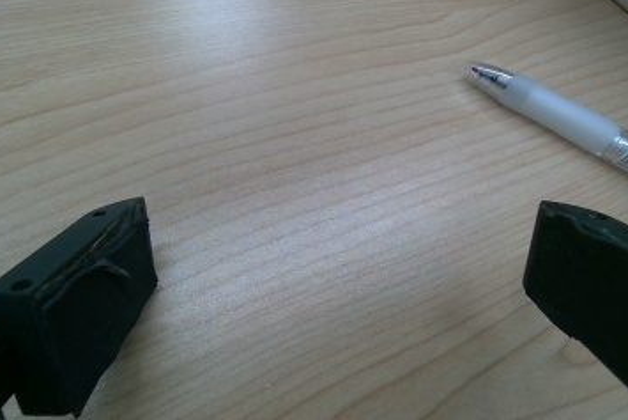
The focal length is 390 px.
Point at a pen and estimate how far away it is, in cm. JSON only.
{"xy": [586, 128], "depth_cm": 13.0}
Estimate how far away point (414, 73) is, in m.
0.144
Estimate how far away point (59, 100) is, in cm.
11.8
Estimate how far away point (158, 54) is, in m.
0.131
